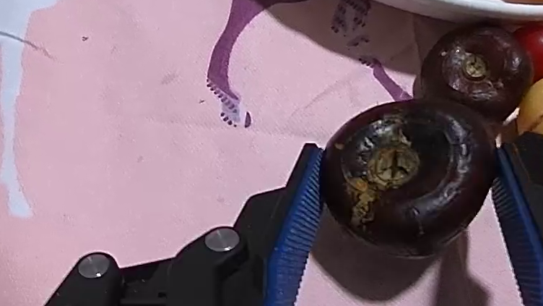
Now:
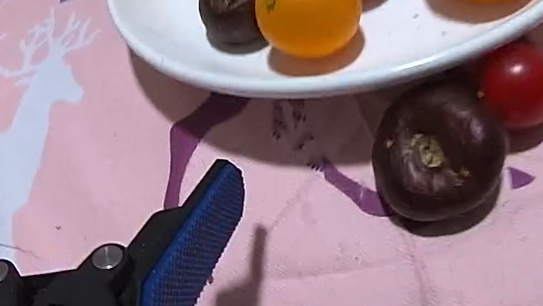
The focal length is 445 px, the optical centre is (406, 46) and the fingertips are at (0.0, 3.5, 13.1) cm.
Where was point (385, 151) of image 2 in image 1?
[438, 58]
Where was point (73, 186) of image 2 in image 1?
[113, 7]
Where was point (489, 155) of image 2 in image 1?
[521, 78]
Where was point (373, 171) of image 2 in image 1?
[415, 81]
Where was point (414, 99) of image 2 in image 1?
[470, 30]
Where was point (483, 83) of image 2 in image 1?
[523, 39]
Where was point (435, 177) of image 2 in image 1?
[474, 83]
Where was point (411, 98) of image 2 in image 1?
[468, 29]
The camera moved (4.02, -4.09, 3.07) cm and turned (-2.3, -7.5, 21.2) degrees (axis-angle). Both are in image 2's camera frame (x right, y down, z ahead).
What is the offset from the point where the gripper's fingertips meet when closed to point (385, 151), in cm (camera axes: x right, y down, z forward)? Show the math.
Same point in image 1: (438, 58)
Lens distortion: small
With the camera's turn undone = (438, 58) rotated by (2.3, 7.5, -21.2) degrees = (495, 17)
Shift in y = 17 - 151 = -134 px
Pixels from centre = 17 - 46 = -29 px
Depth = (focal length * move down - pixels from centre * move ahead) / shift = (445 * (-4.09) - (-29) * 3.07) / (-134) = (-1820.05 - (-89.03)) / (-134) = -1731.02 / (-134) = 12.9 cm
Right of the camera = (x - centre x) * depth / focal length = (385 - 406) * 12.9 / 445 = -0.6 cm
Down from the camera = (y - centre y) * depth / focal length = (151 - 46) * 12.9 / 445 = 3.0 cm
Offset = (right, down, depth) - fingertips = (-0.6, 3.0, 12.9) - (0.0, 3.5, 13.1) = (-0.6, -0.5, -0.2) cm
Would the fingertips close on that exact spot? yes
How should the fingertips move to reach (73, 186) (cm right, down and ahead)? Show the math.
Same point in image 1: (113, 7)
Lens distortion: too large to triangulate
Depth: about 14.4 cm
Right of the camera: about -14.3 cm
Down from the camera: about 6.0 cm
Offset = (right, down, depth) - fingertips = (-14.3, 6.0, 14.4) - (0.0, 3.5, 13.1) = (-14.3, 2.5, 1.3) cm
Would the fingertips close on that exact spot? no
